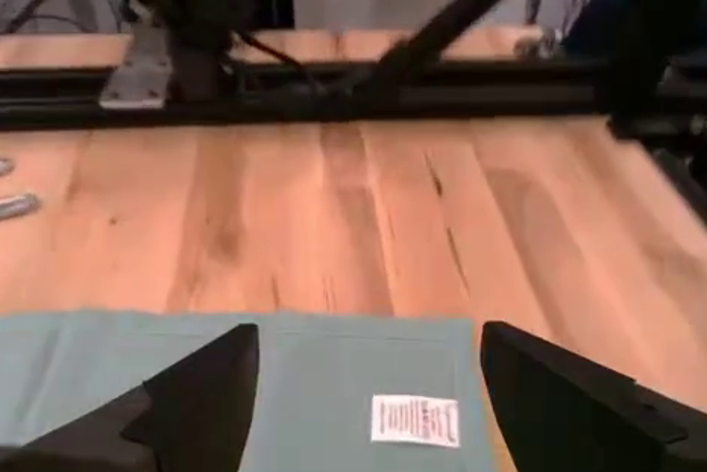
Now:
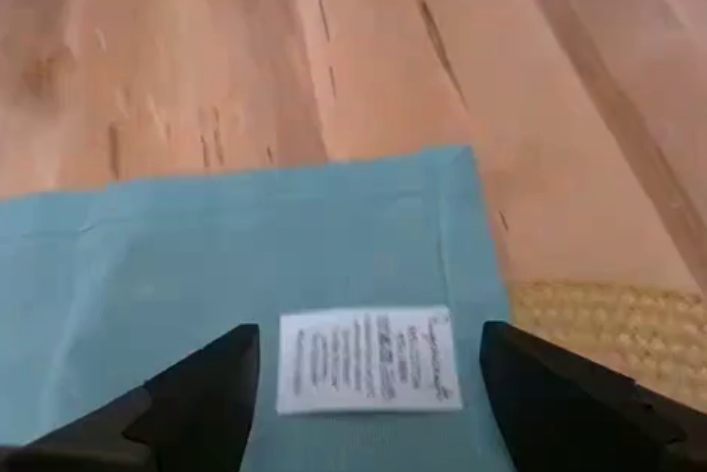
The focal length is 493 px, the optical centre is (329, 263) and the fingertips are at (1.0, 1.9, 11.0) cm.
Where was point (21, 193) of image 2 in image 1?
[222, 310]
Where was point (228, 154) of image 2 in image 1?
[339, 305]
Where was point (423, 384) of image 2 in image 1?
[443, 434]
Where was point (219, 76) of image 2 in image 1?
[332, 257]
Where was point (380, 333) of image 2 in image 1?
[422, 407]
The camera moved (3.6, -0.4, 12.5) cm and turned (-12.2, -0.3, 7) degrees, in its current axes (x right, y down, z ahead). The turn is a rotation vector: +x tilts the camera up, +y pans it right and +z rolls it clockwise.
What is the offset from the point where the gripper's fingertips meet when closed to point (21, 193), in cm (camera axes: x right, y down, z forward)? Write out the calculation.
Same point in image 1: (222, 310)
Lens distortion: small
With the camera's turn undone = (222, 310) rotated by (12.2, 0.3, -7) degrees = (225, 217)
Disparity in x = 225 - 21 = 204 px
Pixels from centre = 225 - 329 = -104 px
Depth = (focal length × move right - pixels from centre × move ahead) / disparity = (493 × 3.6 - (-104) × 12.5) / 204 = (1774.8 - (-1300)) / 204 = 3074.8 / 204 = 15.1 cm
Right of the camera = (x - centre x) × depth / focal length = (21 - 329) × 15.1 / 493 = -9.4 cm
Down from the camera = (y - centre y) × depth / focal length = (193 - 263) × 15.1 / 493 = -2.1 cm
From the fingertips = (right, down, depth) - fingertips = (-9.4, -2.1, 15.1) - (1.0, 1.9, 11.0) = (-10.4, -4.0, 4.1) cm
Between the fingers? no
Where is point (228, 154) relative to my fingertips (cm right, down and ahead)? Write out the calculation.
Same point in image 1: (339, 305)
Lens distortion: small
With the camera's turn undone = (339, 305) rotated by (12.2, 0.3, -7) degrees = (340, 198)
Disparity in x = 340 - 228 = 112 px
Pixels from centre = 340 - 329 = 11 px
Depth = (focal length × move right - pixels from centre × move ahead) / disparity = (493 × 3.6 - 11 × 12.5) / 112 = (1774.8 - 137.5) / 112 = 1637.3 / 112 = 14.6 cm
Right of the camera = (x - centre x) × depth / focal length = (228 - 329) × 14.6 / 493 = -3.0 cm
Down from the camera = (y - centre y) × depth / focal length = (154 - 263) × 14.6 / 493 = -3.2 cm
From the fingertips = (right, down, depth) - fingertips = (-3.0, -3.2, 14.6) - (1.0, 1.9, 11.0) = (-4.0, -5.1, 3.6) cm
Between the fingers? no
